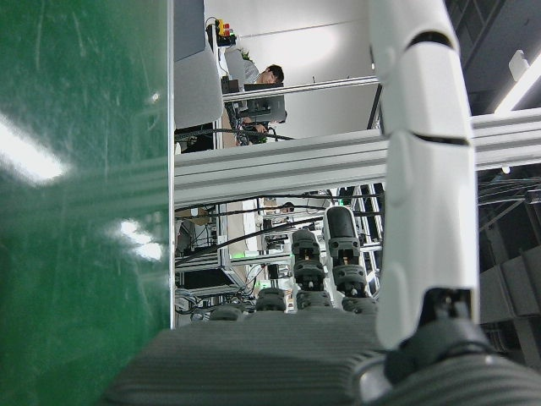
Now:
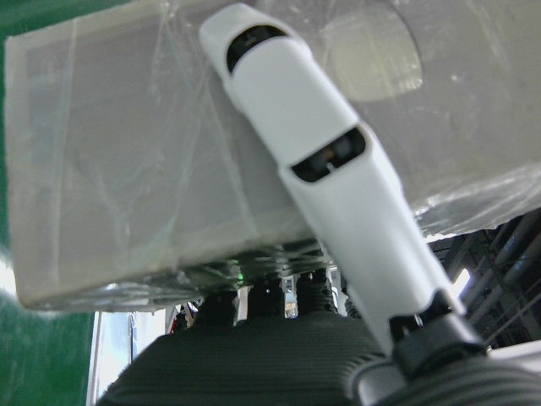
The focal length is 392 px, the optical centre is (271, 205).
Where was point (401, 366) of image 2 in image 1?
on the gripper
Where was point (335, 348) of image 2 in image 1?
on the gripper
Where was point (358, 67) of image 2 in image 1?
out of view
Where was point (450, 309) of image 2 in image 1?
on the gripper
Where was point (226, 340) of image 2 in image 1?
on the gripper
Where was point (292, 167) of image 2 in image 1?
moved
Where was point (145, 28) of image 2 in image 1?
out of view
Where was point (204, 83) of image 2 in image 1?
out of view
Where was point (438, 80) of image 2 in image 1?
out of view
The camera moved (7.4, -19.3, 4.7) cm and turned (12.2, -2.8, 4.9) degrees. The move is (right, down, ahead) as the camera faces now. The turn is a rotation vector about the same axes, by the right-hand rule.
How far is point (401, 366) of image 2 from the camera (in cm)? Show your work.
Same point in image 1: it moves with the camera, so can't triangulate
Depth by eye ≈ 7.2 cm
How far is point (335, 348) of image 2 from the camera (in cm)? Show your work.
Same point in image 1: it moves with the camera, so can't triangulate
Depth by eye ≈ 8.6 cm
